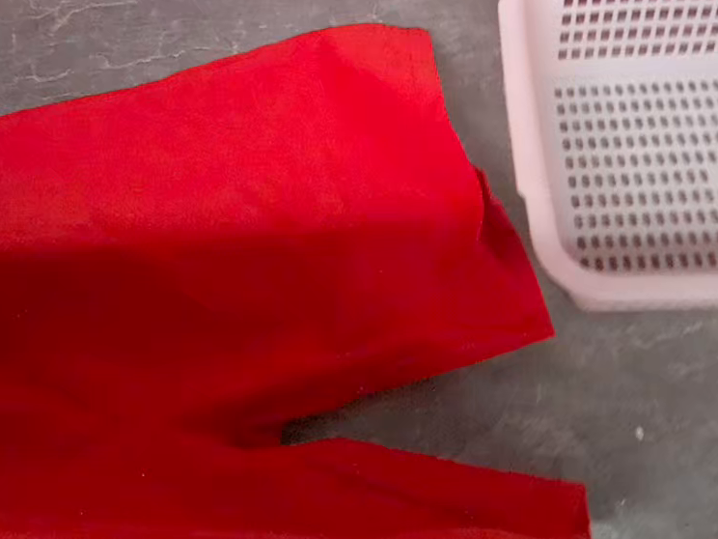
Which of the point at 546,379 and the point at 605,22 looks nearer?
the point at 546,379

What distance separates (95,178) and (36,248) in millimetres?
63

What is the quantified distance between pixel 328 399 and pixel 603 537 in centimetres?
17.8

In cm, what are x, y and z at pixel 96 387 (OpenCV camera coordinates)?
(-15.7, 6.7, 41.6)

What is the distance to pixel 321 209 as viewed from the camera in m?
0.468

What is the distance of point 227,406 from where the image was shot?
405 mm

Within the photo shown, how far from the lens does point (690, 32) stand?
47.1 cm

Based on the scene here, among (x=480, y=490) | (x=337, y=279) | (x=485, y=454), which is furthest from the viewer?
(x=337, y=279)

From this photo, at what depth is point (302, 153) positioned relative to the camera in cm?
48.7

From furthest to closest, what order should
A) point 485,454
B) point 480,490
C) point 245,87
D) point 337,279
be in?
point 245,87
point 337,279
point 485,454
point 480,490

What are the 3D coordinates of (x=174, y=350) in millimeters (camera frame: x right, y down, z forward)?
(-115, 47, 430)

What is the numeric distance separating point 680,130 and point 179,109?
15.14 inches

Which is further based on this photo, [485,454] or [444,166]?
[444,166]

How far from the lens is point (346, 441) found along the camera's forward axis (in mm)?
381

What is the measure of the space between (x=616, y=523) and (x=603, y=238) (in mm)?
175

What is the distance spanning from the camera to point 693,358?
40.2 cm

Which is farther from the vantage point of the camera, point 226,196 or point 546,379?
point 226,196

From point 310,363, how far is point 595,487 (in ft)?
0.607

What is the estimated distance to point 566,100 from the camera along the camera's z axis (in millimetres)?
494

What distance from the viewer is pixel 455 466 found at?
362 millimetres

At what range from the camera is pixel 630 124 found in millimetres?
475

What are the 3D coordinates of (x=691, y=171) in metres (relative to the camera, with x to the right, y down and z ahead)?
(0.244, -0.067, 0.452)

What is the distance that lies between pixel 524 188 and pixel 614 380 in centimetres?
13.7
